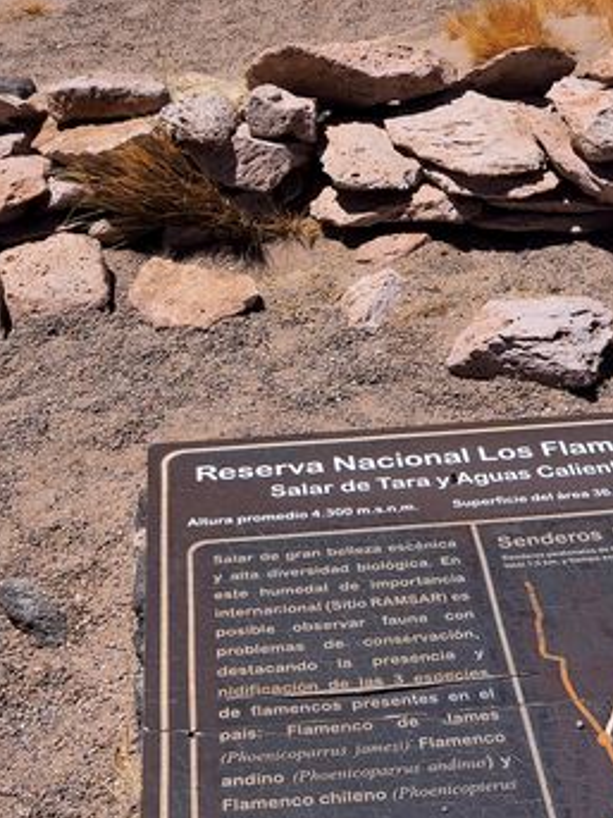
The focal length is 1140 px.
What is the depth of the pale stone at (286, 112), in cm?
471.1
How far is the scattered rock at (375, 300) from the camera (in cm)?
429.7
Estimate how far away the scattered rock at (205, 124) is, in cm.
470.7
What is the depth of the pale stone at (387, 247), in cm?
463.7
